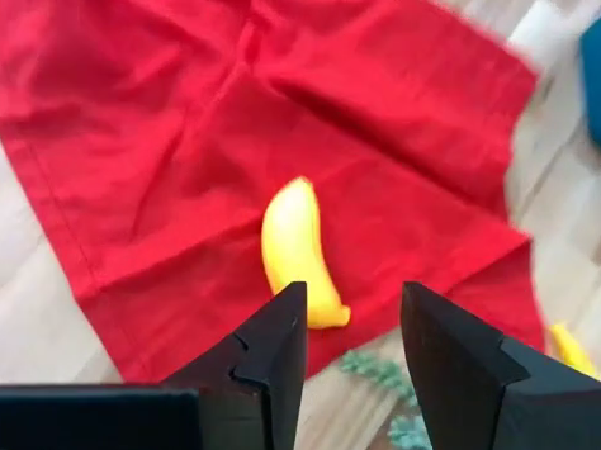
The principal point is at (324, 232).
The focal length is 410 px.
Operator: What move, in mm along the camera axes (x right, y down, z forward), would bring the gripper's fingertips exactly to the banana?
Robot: (-24, -9, 139)
